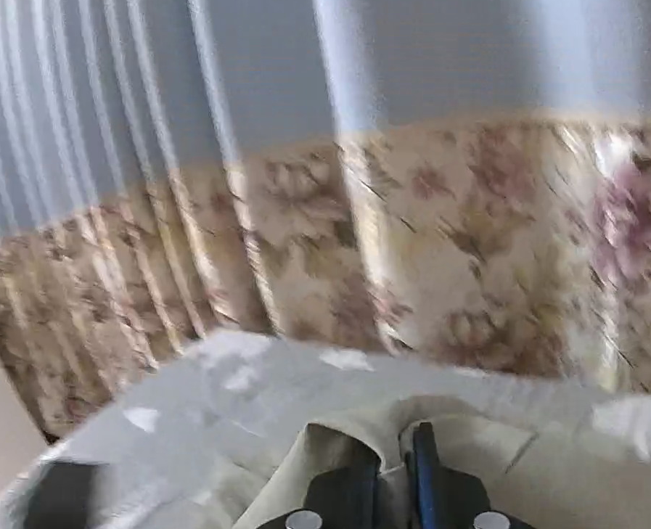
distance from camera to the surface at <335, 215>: 0.624 meters
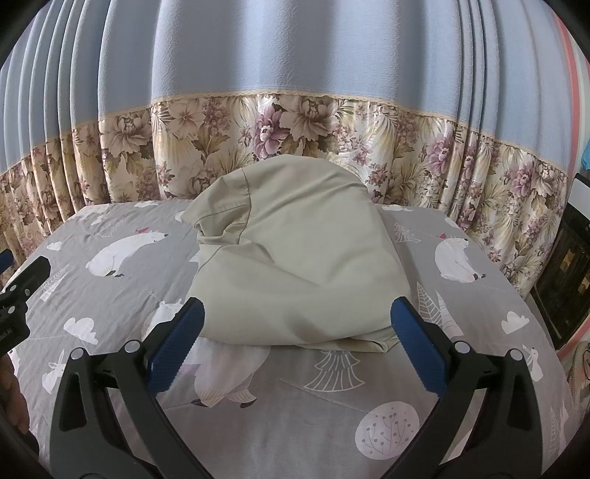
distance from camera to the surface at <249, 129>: 0.520 meters
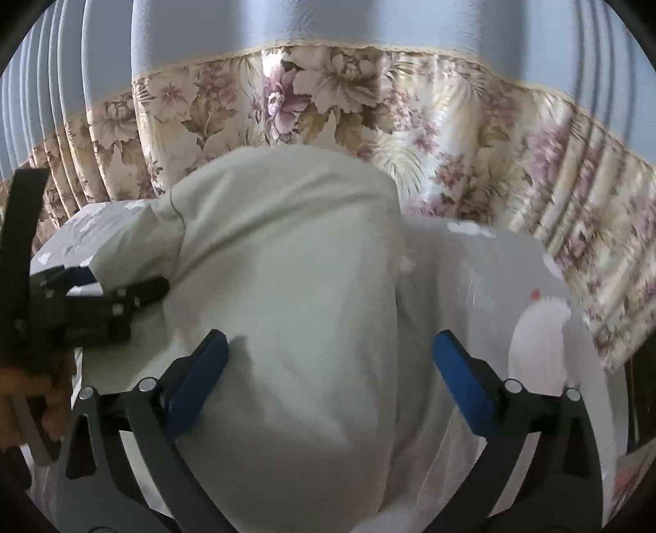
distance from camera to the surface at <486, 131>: 0.355 meters
